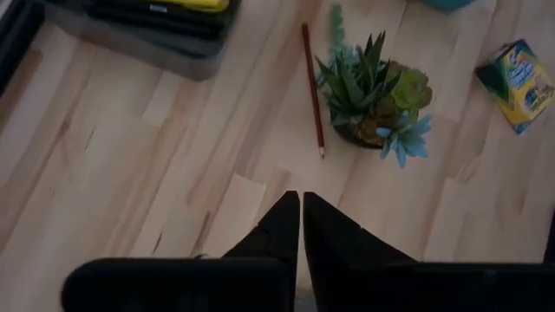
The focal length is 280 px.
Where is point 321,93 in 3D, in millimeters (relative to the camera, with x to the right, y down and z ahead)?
(54, -83, 358)

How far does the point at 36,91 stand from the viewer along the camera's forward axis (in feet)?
0.96

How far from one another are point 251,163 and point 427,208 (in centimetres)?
24.8

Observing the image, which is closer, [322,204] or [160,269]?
[160,269]

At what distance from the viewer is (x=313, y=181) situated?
1.142ft

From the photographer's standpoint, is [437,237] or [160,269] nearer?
[160,269]

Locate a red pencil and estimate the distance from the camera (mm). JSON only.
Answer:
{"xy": [312, 87], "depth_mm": 354}

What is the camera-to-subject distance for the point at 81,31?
28.8cm

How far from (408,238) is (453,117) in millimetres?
184

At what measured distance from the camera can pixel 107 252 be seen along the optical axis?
29.5cm

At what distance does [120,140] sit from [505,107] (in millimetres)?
521

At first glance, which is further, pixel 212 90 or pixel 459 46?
pixel 459 46

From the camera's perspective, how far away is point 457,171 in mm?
394

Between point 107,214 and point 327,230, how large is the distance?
0.984 feet

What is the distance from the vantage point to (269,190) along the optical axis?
1.102 ft

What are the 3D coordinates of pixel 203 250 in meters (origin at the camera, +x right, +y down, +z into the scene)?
(-0.085, 0.103, 0.315)

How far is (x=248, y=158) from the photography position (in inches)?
13.13

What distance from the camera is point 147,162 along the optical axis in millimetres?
310
